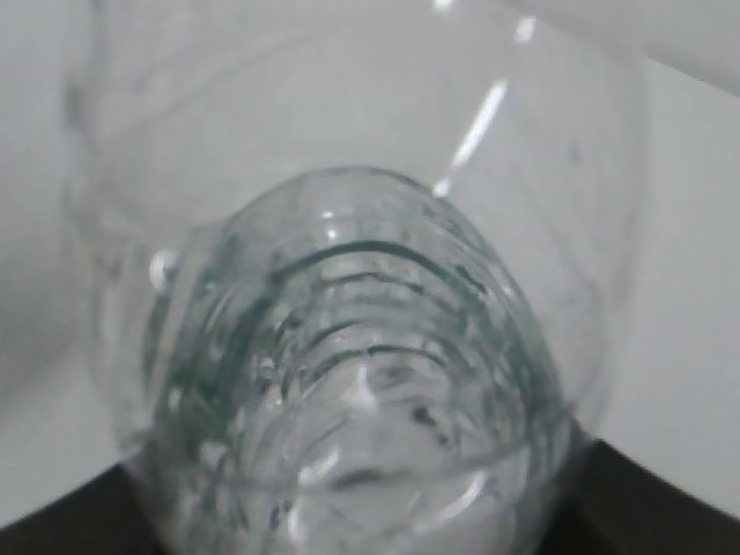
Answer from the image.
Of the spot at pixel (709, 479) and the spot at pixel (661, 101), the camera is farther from the spot at pixel (661, 101).
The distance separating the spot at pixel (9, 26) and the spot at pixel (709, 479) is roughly 0.42 meters.
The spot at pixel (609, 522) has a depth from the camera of 0.06 meters.
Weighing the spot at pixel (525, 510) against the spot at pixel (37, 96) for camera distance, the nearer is the spot at pixel (525, 510).
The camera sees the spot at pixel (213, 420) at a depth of 0.09 meters.
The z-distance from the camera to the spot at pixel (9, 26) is 0.32 meters.
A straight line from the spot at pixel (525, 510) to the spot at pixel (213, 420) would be 0.05 meters long.
